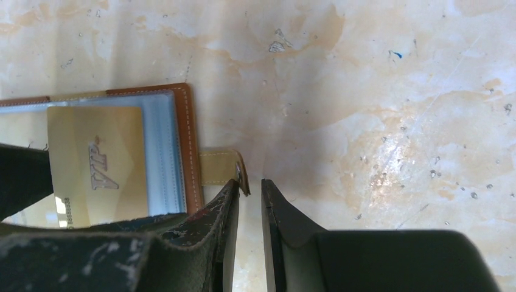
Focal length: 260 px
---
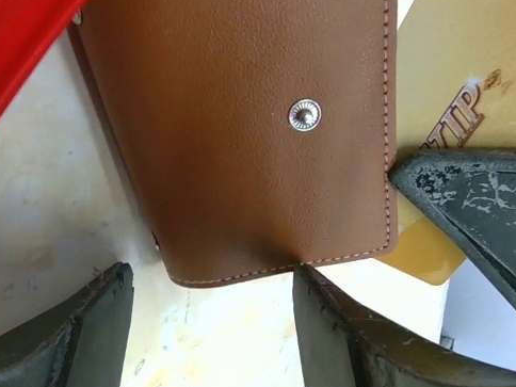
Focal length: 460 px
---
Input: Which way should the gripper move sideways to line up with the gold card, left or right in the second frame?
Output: right
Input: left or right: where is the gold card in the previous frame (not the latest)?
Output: left
